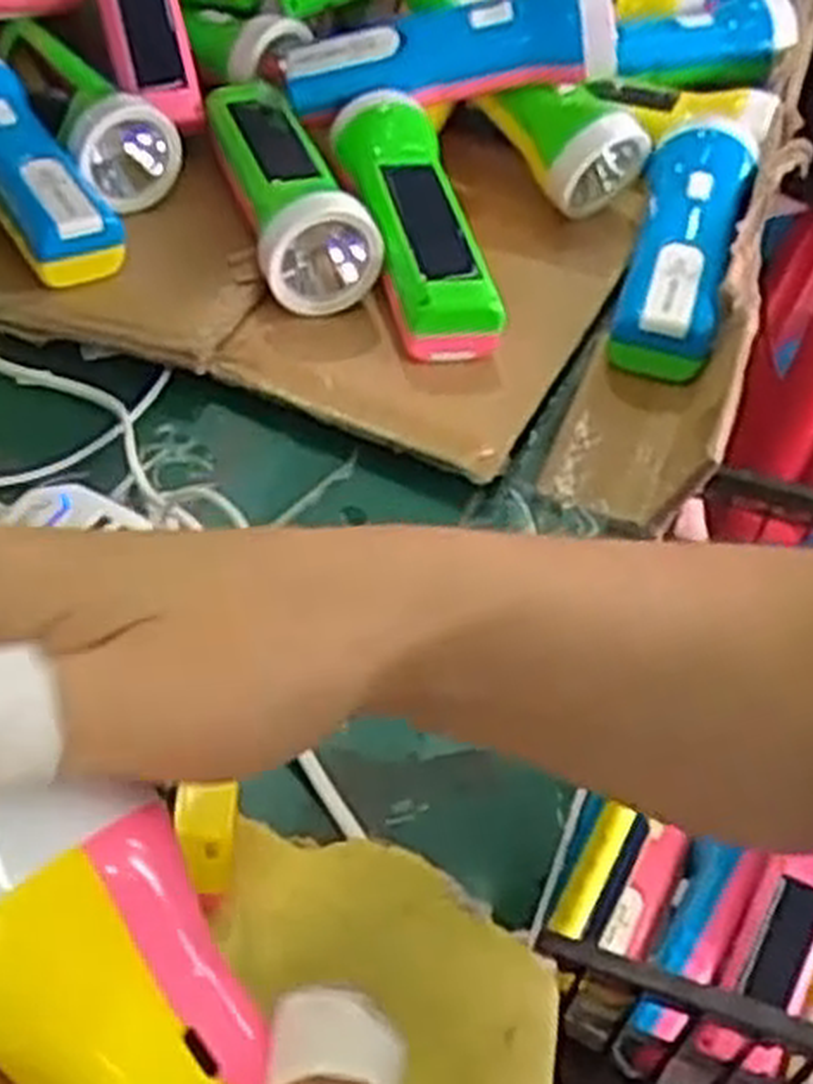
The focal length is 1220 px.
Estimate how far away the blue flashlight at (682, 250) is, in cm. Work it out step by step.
Endpoints: (714, 119), (652, 380)
Actual size: about 12.8 cm
Size in pixels = sqrt((714 - 652)^2 + (380 - 119)^2) = 268 px
Depth = focal length * actual size / size in pixels = 1220 * 12.8 / 268 = 58.3 cm
